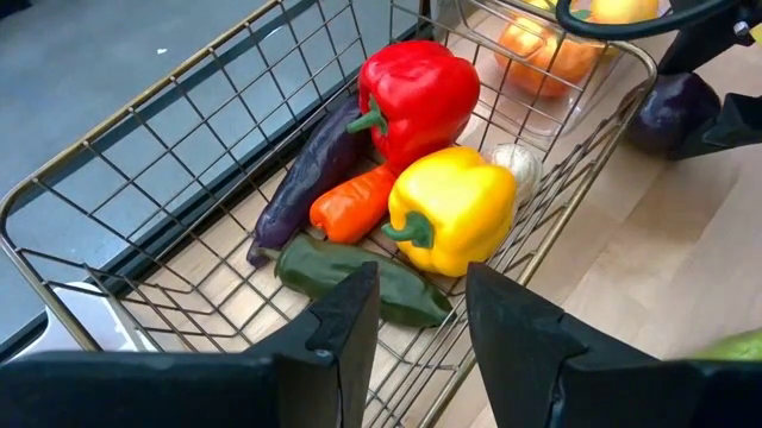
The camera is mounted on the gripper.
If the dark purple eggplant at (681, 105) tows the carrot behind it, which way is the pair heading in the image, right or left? right
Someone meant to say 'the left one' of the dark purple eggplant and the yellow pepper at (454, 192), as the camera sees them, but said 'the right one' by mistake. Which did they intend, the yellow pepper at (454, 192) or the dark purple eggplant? the yellow pepper
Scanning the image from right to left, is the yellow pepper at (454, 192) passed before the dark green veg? yes
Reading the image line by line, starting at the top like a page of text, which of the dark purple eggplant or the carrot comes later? the carrot
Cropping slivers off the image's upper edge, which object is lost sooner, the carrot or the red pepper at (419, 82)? the red pepper
